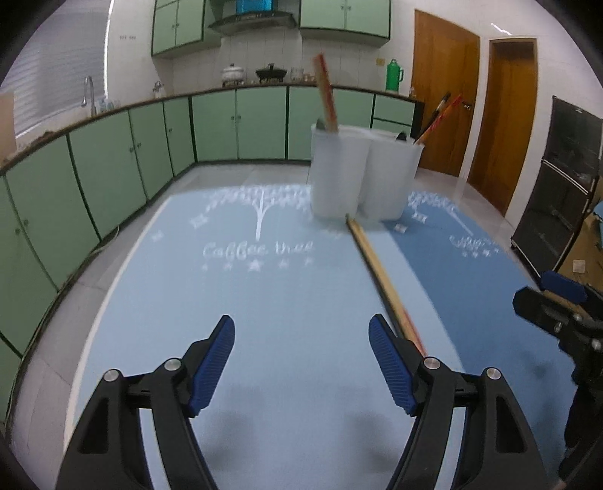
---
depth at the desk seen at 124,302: 18.9 centimetres.
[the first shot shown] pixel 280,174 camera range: 184.7 centimetres.
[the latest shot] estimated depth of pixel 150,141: 126.8 centimetres.
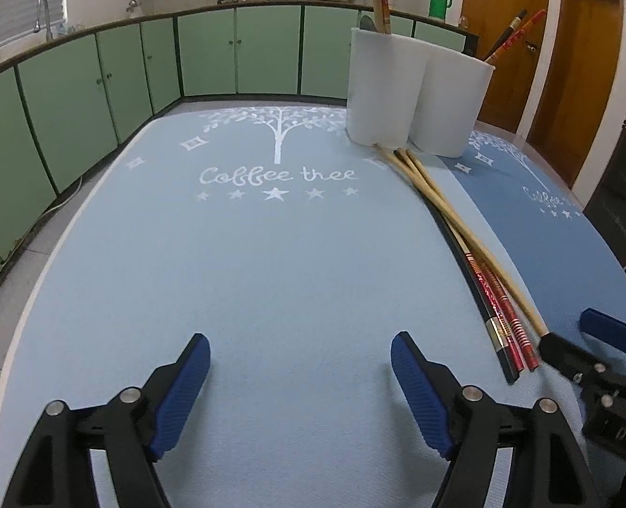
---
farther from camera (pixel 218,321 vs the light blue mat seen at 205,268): The light blue mat seen at 205,268.
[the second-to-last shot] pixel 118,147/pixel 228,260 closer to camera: Pixel 228,260.
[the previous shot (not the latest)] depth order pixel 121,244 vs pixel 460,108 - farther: Pixel 460,108.
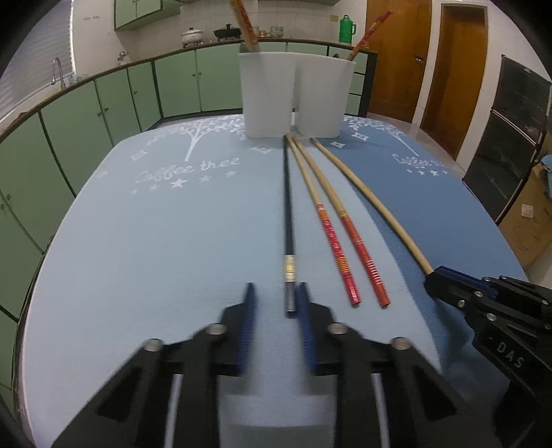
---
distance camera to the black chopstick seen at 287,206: 17.4 centimetres.
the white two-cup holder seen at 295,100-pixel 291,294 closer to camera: Pixel 291,294.
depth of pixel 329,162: 23.0 centimetres.
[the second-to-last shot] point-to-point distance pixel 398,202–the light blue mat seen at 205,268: 15.0 centimetres.
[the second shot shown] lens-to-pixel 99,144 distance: 111.9 centimetres.
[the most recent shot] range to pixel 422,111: 190.9 centimetres.
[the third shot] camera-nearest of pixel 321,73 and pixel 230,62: Pixel 321,73.
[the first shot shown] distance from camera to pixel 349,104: 160.9 centimetres.
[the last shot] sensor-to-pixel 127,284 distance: 12.5 centimetres.
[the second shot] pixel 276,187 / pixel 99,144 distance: 149.5 centimetres.
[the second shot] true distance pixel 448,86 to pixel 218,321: 28.8 centimetres.
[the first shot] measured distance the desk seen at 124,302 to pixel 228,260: 13.0 centimetres.
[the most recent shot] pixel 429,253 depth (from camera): 14.8 centimetres.
